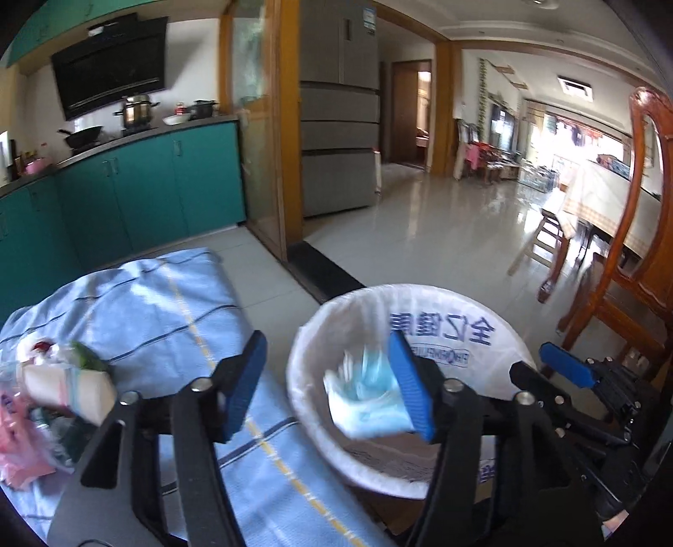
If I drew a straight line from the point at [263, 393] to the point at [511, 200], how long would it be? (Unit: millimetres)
~3875 millimetres.
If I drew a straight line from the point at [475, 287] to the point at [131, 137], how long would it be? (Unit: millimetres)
~2120 millimetres.
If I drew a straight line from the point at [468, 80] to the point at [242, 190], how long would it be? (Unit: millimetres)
~4236 millimetres.
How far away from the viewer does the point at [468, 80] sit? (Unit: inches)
~118.5 inches.
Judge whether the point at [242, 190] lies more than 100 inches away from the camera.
No.
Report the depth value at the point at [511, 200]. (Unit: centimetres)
~283.2 centimetres.
